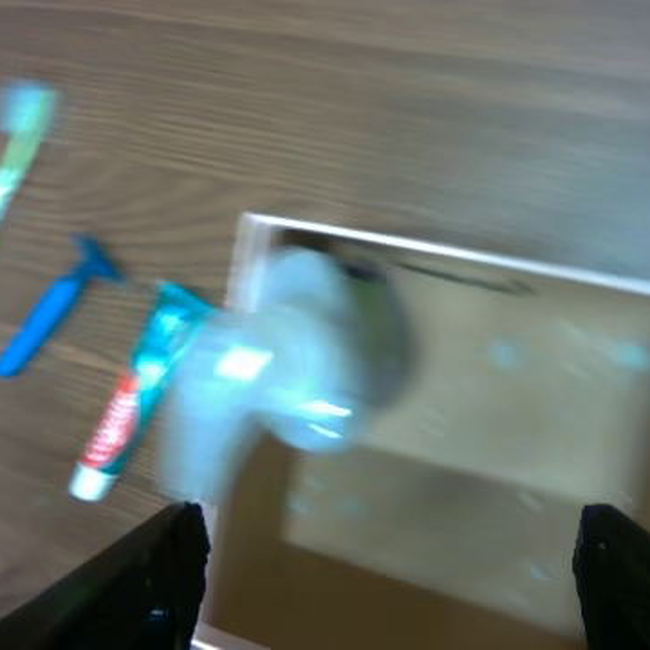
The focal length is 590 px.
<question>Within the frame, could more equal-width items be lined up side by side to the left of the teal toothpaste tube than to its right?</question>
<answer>no</answer>
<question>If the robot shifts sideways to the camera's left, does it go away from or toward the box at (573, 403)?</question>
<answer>away from</answer>
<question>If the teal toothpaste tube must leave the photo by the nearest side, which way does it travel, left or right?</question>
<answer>left</answer>
